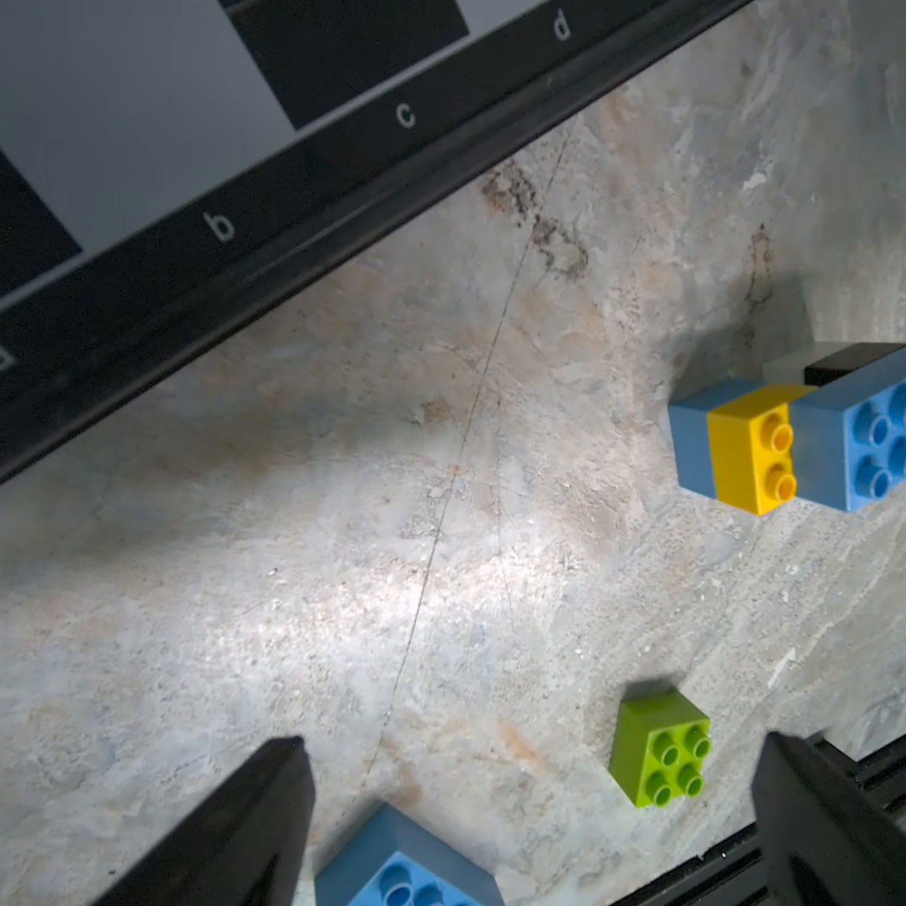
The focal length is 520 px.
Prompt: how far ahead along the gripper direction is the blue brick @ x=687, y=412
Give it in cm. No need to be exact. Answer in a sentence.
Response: Only counting the approach direction, the blue brick @ x=687, y=412 is forward of the fingertip plane by 11 cm.

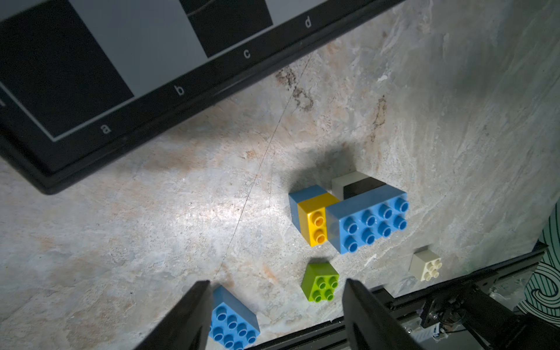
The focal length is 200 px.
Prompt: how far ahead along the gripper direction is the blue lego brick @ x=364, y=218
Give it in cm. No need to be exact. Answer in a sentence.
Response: Only counting the approach direction, the blue lego brick @ x=364, y=218 is forward of the fingertip plane by 6 cm.

